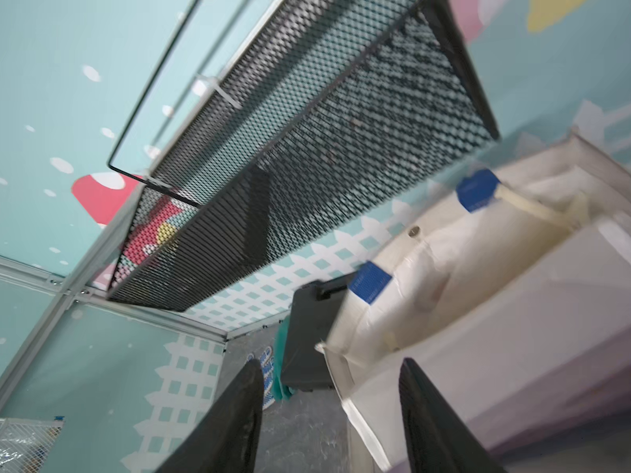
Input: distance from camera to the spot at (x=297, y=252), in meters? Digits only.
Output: 0.546
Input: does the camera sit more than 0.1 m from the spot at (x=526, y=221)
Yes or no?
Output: yes
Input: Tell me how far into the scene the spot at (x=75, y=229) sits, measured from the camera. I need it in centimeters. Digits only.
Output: 54.6
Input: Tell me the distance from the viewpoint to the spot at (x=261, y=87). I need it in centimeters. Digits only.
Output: 26.2
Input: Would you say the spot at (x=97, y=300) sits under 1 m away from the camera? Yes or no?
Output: yes
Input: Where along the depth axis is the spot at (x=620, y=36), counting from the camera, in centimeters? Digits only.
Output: 22.6
